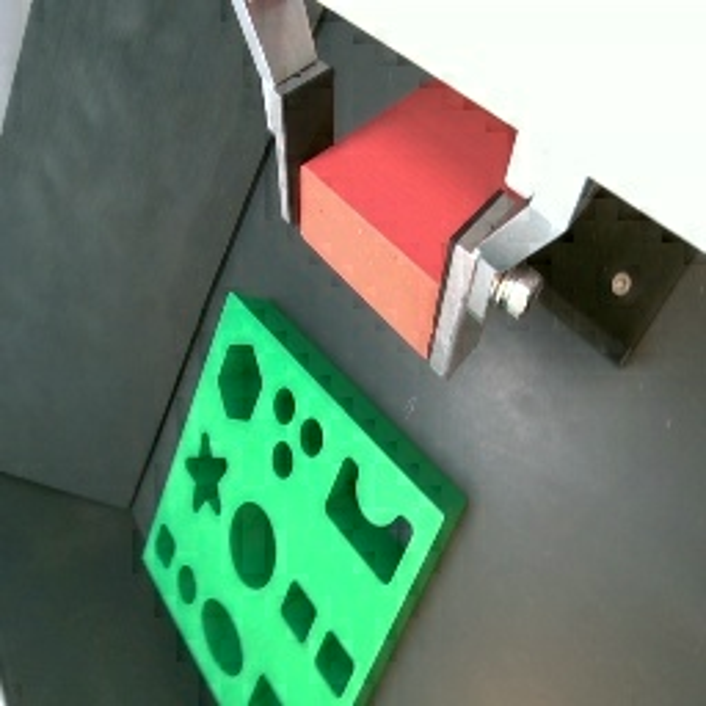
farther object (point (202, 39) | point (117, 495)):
point (117, 495)
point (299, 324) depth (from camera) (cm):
39.7
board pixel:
(288, 511)
